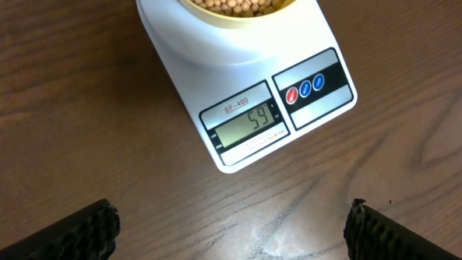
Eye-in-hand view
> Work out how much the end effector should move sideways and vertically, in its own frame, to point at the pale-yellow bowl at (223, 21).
Move the gripper 0.8 cm left and 6.2 cm up.
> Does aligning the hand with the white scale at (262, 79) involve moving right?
Yes.
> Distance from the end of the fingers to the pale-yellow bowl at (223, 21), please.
roughly 13.7 cm
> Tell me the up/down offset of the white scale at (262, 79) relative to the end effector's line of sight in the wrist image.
Just 1.4 cm up.
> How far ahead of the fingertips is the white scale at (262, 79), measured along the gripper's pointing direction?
About 15.0 cm, forward only.
